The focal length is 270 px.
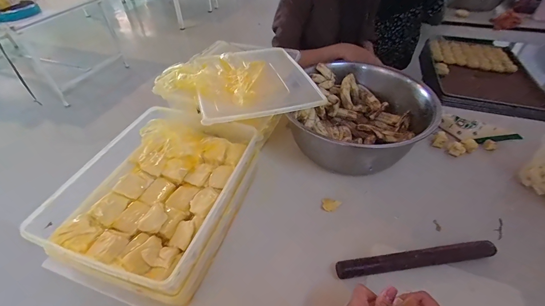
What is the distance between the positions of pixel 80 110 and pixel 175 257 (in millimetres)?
2453

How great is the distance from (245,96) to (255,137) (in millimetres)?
100

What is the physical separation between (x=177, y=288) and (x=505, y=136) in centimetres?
86.4

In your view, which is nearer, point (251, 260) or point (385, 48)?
point (251, 260)

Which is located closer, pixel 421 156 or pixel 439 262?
pixel 439 262

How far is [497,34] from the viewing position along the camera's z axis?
4.919 feet

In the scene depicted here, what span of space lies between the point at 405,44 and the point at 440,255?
1.081 meters

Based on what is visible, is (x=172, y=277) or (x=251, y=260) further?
(x=251, y=260)

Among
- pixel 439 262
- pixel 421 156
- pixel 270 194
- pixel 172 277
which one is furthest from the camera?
pixel 421 156

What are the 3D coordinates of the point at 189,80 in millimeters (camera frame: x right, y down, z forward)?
(-204, -177, 659)

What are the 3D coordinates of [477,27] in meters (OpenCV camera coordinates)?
(1.071, -0.660, 1.410)

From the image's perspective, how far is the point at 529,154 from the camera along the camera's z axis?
2.230 feet

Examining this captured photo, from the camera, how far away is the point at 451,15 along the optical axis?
4.560ft

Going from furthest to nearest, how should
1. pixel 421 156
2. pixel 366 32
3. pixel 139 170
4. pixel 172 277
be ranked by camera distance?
1. pixel 366 32
2. pixel 421 156
3. pixel 139 170
4. pixel 172 277

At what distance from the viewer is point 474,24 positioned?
4.640 ft

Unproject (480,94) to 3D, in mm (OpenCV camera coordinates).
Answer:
(1052, -295, 1366)

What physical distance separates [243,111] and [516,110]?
108.9 cm

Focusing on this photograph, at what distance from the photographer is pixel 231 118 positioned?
563mm

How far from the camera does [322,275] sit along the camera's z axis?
0.535 m

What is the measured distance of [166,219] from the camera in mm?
498

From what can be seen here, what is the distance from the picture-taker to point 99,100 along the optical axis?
7.873ft

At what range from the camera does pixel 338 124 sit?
774 millimetres

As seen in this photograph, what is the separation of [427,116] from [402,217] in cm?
30.6
